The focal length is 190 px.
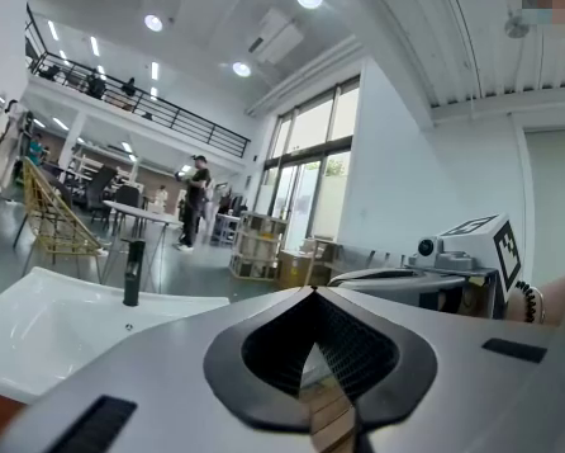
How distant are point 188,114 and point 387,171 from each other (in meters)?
5.954

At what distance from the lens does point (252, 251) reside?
2631 millimetres

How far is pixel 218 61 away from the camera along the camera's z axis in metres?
4.440

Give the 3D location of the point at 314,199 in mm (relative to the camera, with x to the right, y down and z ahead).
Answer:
(641, -527, 3758)

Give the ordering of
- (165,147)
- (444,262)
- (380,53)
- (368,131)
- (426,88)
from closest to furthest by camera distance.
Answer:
(444,262) → (380,53) → (426,88) → (368,131) → (165,147)

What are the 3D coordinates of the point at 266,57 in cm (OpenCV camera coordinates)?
(-60.6, -453.6, 403.3)

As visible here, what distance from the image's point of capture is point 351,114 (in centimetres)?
329.8

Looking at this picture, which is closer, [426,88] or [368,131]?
[426,88]

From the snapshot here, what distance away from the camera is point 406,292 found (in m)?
0.116

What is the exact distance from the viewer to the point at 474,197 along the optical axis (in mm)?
1387

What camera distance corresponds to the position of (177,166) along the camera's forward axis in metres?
6.056

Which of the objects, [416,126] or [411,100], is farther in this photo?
[416,126]

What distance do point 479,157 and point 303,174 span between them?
11.097ft

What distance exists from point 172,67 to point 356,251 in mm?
7511

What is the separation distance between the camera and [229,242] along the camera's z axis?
485.8cm

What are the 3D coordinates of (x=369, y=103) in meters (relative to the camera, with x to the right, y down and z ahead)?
(1.455, -2.095, 2.617)

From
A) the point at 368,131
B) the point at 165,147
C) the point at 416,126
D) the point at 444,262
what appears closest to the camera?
the point at 444,262

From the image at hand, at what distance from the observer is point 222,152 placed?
5701mm

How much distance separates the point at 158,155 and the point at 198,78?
9.421ft

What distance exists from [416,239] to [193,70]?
293.15 inches

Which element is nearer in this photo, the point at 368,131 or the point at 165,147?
the point at 368,131

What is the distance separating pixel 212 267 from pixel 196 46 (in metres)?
5.987

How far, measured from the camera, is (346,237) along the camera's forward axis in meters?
2.693
